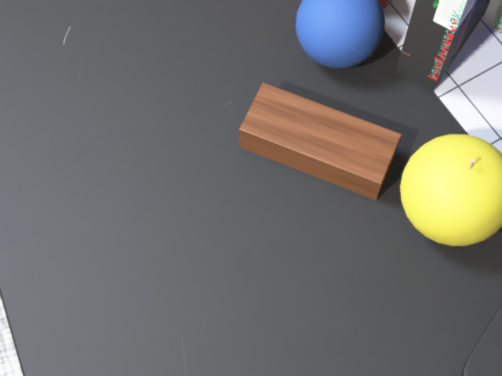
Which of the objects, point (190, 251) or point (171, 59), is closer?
point (190, 251)

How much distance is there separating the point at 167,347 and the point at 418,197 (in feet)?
0.640

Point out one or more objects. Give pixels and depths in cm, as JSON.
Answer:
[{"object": "block", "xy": [318, 140], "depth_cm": 60.0}]

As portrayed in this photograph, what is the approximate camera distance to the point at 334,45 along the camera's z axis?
0.610 meters

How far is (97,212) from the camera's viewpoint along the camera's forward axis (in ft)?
1.999

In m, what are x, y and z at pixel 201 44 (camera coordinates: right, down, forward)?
(-0.039, -0.114, 0.668)

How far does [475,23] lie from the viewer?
2.152ft

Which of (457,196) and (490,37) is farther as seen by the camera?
(490,37)

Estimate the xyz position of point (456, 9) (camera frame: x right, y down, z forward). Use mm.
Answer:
(136, -117, 556)

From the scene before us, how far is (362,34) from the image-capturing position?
60.8 centimetres

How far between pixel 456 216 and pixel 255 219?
0.470 ft

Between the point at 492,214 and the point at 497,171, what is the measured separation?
0.093 ft

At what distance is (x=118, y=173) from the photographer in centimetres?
62.2

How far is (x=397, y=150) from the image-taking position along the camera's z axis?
62.9cm

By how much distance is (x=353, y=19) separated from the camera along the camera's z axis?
0.603 m

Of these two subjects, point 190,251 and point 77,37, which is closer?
point 190,251

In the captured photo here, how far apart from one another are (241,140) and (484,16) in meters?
0.227

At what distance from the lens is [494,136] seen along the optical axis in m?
0.633
